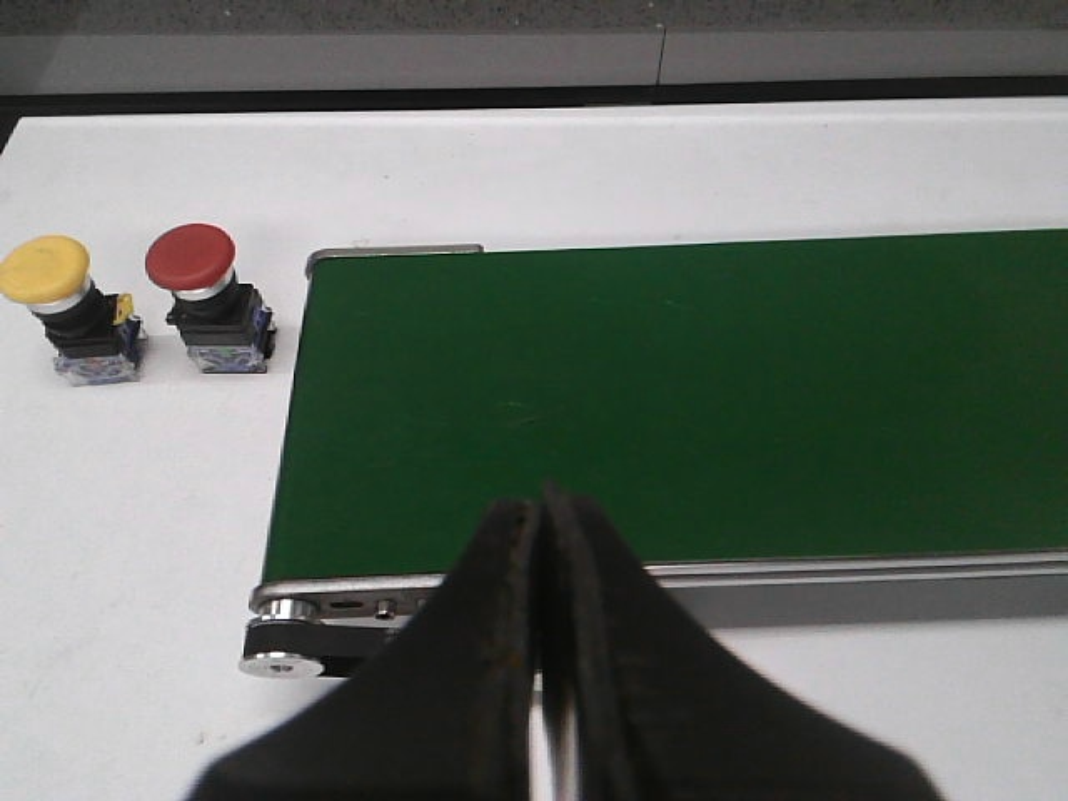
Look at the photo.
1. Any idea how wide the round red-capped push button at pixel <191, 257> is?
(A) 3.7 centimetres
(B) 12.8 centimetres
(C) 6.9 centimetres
A
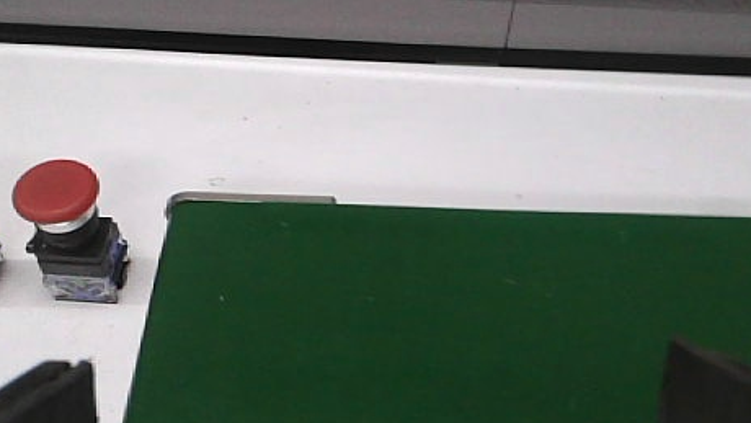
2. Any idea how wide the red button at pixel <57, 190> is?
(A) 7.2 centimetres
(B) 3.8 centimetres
B
